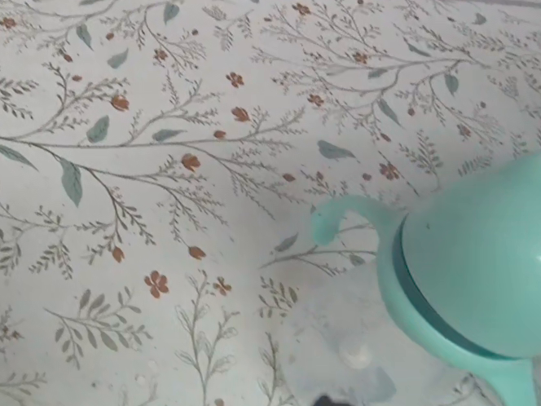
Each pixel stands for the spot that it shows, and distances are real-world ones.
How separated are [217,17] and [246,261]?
0.25 m

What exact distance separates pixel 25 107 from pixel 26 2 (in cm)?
12.3

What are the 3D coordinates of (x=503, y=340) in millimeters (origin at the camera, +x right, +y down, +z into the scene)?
(81, 46, 262)

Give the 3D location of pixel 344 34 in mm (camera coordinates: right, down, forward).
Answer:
(67, -159, 589)

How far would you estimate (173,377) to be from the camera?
33.9cm

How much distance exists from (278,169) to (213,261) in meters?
0.10

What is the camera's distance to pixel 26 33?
1.402 ft

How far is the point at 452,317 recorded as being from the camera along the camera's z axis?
26.3cm

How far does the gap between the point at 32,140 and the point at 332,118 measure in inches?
10.24

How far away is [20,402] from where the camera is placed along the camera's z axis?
0.29m

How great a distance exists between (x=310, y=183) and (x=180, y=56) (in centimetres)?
15.0

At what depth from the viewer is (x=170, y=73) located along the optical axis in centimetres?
46.9

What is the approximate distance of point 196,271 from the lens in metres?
0.38

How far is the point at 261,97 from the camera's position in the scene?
1.620 feet

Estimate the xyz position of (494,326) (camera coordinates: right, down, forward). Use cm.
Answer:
(7.7, 4.1, 25.8)

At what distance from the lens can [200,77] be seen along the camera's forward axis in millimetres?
479

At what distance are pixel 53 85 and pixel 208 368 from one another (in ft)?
0.75

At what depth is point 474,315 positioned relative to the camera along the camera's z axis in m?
0.26
